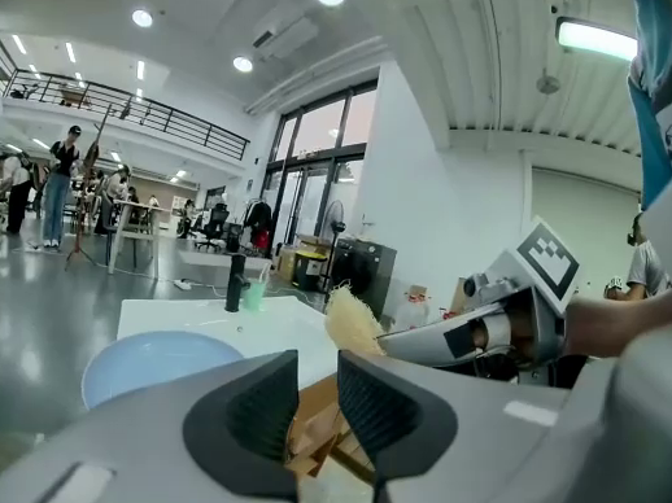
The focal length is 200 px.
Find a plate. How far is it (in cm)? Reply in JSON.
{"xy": [152, 364], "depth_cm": 24.6}
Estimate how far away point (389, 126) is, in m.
2.62
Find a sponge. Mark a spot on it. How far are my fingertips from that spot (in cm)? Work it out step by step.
Where the fingertips would meet: at (330, 350), depth ≈ 11.0 cm
Sponge: at (352, 319), depth ≈ 14.6 cm
Forward = object depth - fingertip depth = 14.6 - 11.0 = 3.6 cm
Right of the fingertips ≈ 1.9 cm
Down from the fingertips ≈ -0.7 cm
Straight-line distance = sqrt(forward^2 + right^2 + down^2) = sqrt(3.6^2 + 1.9^2 + (-0.7)^2) = 4.1 cm
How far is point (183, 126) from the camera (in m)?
3.94
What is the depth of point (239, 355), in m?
0.31
